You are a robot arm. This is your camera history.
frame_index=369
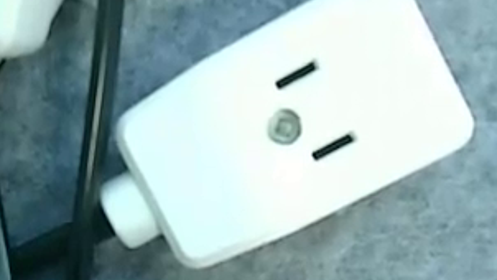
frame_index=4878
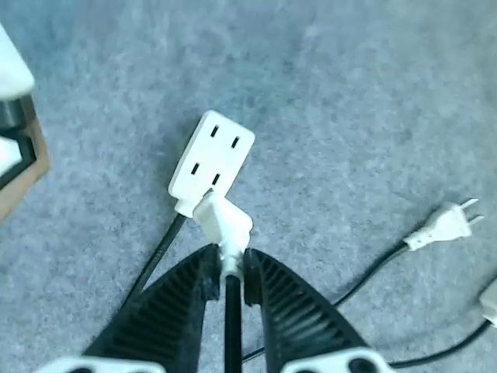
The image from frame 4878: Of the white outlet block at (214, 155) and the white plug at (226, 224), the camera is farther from the white outlet block.
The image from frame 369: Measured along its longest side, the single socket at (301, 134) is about 57 mm.
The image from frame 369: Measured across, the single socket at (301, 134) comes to 30 mm.
